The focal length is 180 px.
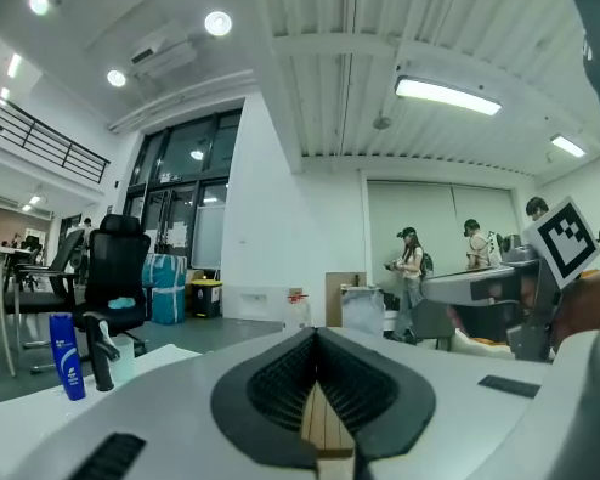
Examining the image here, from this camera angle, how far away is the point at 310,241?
269.7 cm

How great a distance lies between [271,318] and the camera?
245.7 cm

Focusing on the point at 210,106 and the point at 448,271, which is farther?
the point at 210,106

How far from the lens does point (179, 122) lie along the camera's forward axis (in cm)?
371.2

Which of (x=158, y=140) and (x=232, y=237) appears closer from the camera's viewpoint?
(x=232, y=237)

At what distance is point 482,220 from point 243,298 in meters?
4.462

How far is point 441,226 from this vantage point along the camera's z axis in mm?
2630

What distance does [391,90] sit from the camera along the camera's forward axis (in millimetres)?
1458

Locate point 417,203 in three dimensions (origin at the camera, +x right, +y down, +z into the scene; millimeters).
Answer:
(1982, -624, 2726)

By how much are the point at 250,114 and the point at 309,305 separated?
3.670 m

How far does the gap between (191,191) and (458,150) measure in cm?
505.1

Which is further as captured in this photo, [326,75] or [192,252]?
[192,252]

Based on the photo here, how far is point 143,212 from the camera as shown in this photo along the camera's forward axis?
11.383 feet

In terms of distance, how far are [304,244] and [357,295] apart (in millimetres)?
1083

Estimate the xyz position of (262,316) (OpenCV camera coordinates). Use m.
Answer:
(-0.534, 1.087, 2.480)

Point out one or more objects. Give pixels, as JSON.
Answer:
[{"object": "blue bottle", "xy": [67, 355]}]

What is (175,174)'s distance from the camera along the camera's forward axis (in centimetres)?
361.1

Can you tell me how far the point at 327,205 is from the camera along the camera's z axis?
2751mm
